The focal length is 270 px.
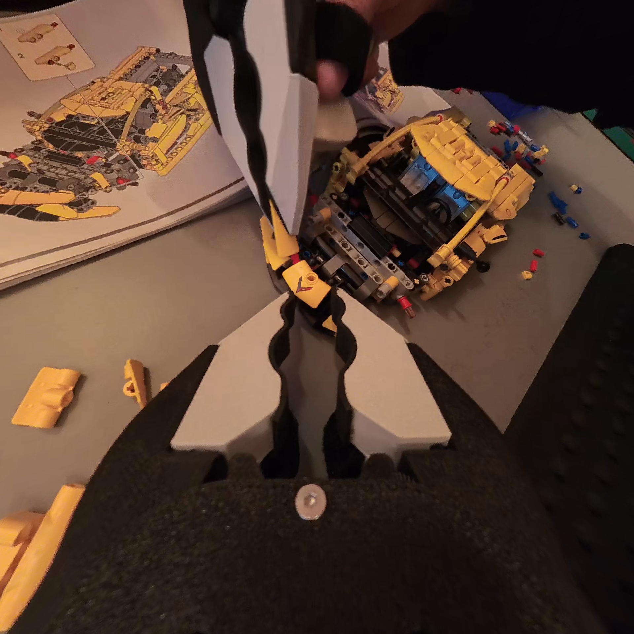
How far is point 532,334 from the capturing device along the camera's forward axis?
0.764 feet

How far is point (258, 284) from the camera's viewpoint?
17.0 centimetres

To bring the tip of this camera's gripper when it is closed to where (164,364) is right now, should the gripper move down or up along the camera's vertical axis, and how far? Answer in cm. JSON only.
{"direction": "down", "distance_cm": 3.9}

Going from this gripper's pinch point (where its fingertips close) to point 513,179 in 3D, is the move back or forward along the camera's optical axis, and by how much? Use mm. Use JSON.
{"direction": "forward", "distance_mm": 78}

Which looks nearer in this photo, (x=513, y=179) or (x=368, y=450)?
(x=368, y=450)

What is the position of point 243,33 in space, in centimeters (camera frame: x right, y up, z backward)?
(-3.2, 12.4, -11.7)

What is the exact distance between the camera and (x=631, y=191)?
0.446 metres

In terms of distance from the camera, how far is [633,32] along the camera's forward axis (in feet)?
0.518

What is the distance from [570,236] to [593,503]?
303 millimetres

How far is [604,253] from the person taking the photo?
331 millimetres

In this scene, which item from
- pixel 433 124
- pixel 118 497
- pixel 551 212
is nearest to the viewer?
pixel 118 497

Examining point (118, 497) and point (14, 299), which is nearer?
point (118, 497)

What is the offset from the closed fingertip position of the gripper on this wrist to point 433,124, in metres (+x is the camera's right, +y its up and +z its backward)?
(0.079, 0.117, -0.028)

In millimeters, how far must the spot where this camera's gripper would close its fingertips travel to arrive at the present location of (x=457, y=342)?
124

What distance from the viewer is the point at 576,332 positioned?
236 millimetres

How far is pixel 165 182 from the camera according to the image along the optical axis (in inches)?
6.72

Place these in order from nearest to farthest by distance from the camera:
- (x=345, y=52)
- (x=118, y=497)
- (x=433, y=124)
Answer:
(x=118, y=497) → (x=345, y=52) → (x=433, y=124)

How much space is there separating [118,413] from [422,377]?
0.134m

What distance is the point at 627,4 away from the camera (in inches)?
5.93

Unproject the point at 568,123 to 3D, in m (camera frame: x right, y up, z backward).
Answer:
(0.457, 0.352, -0.483)

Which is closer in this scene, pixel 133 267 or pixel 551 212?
pixel 133 267

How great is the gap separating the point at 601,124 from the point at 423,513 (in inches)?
13.58

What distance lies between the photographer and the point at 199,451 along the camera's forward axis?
62 mm

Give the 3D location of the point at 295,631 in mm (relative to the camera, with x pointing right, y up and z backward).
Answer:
(-3, -43, -37)

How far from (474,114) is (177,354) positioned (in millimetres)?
481

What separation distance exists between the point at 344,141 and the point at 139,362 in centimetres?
15.4

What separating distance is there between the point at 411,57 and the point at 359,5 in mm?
108
